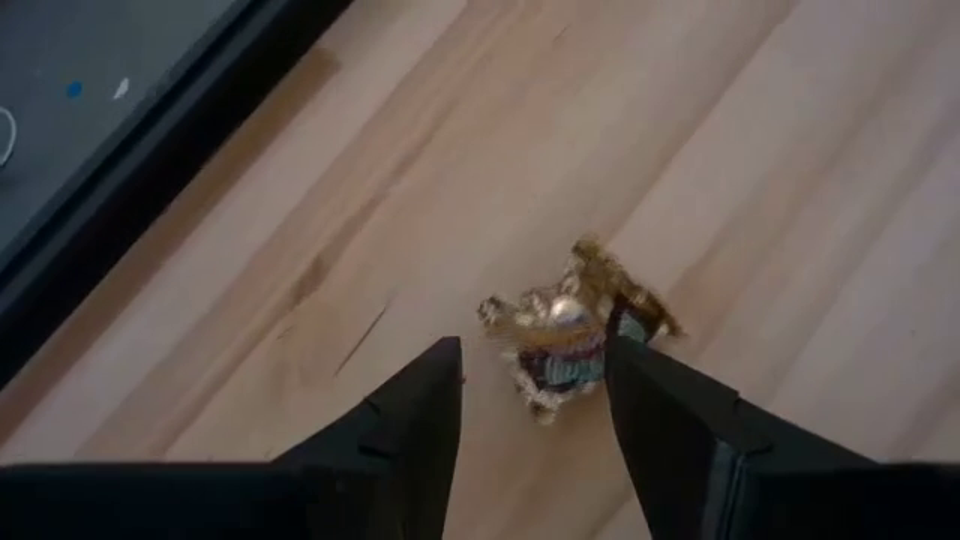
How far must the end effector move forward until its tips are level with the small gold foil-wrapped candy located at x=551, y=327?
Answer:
0.8 in.
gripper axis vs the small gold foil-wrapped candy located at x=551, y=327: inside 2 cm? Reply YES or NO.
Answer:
YES.
